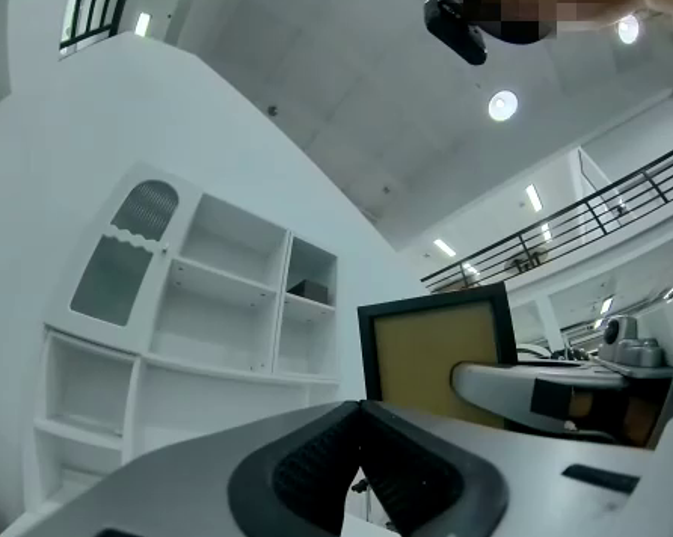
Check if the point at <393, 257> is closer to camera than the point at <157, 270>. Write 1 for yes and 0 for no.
0

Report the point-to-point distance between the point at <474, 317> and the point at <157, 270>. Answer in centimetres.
87.9

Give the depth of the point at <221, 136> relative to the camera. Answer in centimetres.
148.8

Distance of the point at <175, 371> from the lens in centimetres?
78.5

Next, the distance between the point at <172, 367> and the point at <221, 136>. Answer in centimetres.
153.4

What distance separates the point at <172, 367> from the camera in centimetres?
72.3

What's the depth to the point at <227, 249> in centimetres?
114.7

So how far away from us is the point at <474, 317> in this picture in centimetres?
13.7

